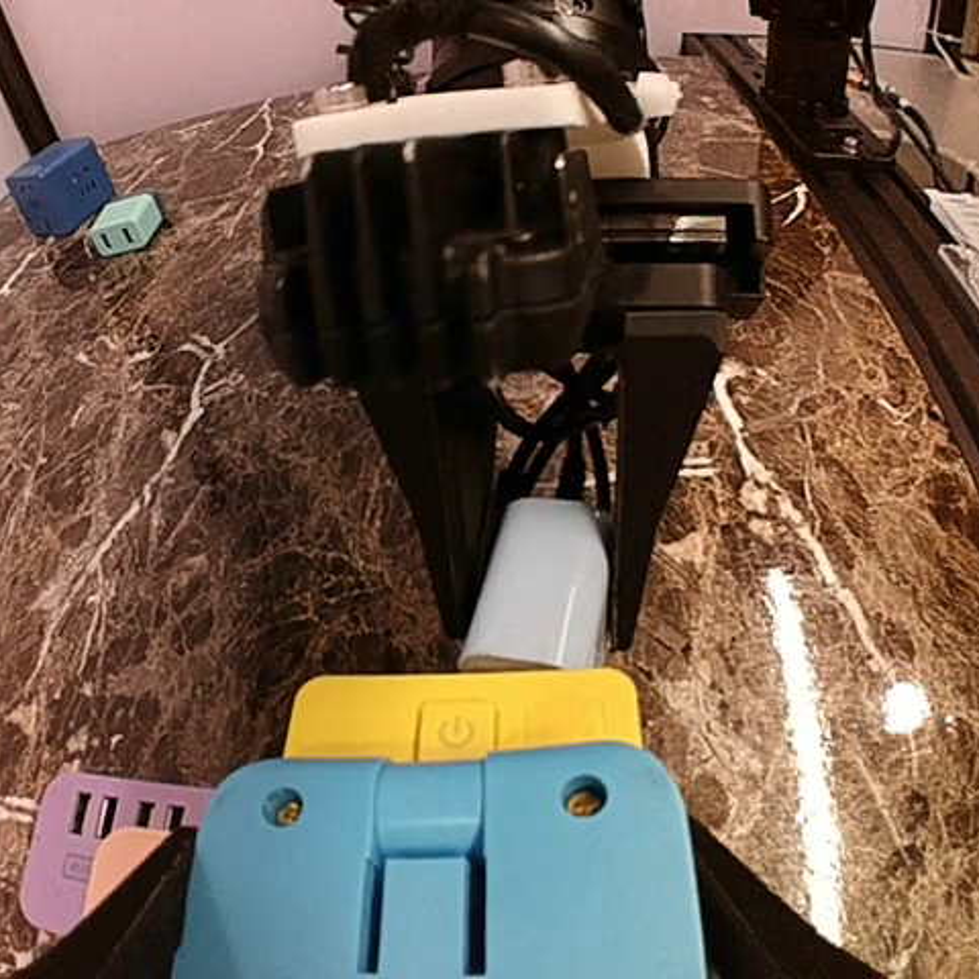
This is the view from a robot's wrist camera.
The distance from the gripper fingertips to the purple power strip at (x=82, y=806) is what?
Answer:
16.4 centimetres
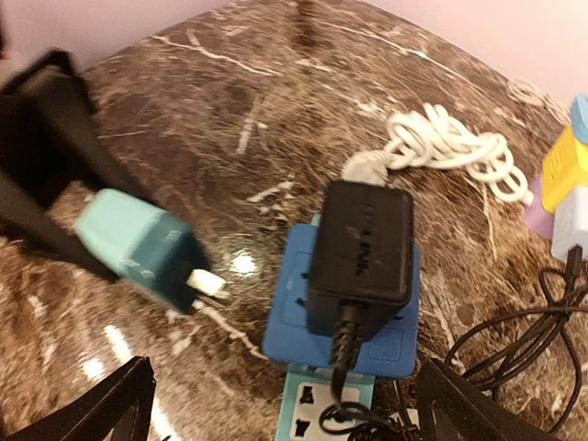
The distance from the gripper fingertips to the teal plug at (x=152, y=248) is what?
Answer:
6.1 centimetres
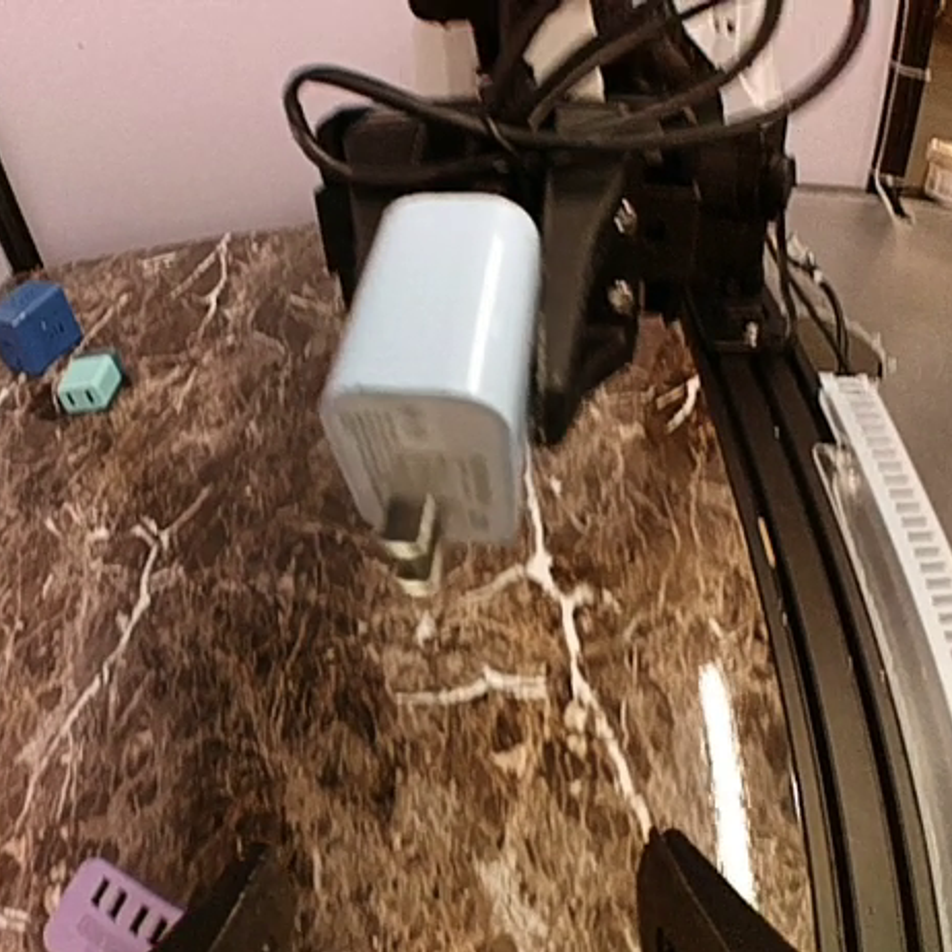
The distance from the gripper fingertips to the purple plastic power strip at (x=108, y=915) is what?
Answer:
22.0 centimetres
